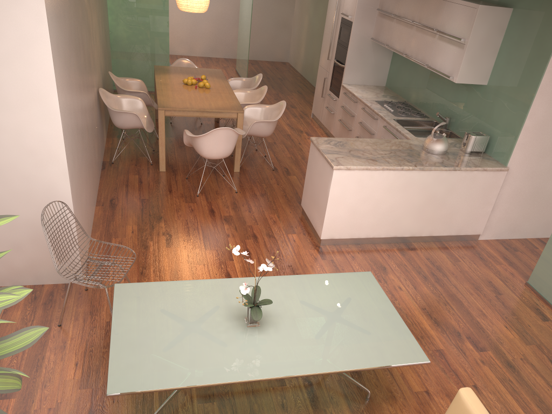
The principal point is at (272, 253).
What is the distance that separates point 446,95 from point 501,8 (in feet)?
4.06

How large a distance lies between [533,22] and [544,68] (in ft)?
1.59

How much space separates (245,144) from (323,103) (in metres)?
1.75

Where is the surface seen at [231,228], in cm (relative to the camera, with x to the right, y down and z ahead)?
(-43, -26, 503)

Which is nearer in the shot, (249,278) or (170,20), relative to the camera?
(249,278)

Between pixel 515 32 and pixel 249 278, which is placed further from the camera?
pixel 515 32

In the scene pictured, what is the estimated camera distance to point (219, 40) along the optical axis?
38.3ft

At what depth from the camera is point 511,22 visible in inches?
188

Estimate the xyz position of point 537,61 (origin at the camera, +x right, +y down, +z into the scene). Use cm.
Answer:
(249, -180, 447)

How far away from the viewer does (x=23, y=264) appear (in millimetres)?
3815

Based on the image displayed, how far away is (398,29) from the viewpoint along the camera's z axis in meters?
6.17

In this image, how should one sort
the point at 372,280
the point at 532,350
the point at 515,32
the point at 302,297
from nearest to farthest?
the point at 302,297 → the point at 372,280 → the point at 532,350 → the point at 515,32

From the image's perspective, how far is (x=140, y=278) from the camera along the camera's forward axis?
4.16m

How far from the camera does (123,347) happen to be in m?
2.71

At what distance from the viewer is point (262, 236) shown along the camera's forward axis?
4.97 meters

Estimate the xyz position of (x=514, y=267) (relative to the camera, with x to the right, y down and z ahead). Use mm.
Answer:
(2539, 151, 4991)

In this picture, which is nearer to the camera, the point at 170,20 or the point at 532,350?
the point at 532,350

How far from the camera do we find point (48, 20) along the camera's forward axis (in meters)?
2.97

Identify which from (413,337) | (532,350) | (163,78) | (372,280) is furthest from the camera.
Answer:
(163,78)

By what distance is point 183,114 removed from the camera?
224 inches

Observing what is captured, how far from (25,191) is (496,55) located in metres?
4.70

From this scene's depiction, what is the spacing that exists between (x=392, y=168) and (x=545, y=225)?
7.49ft

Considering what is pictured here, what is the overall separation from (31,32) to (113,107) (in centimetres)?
319
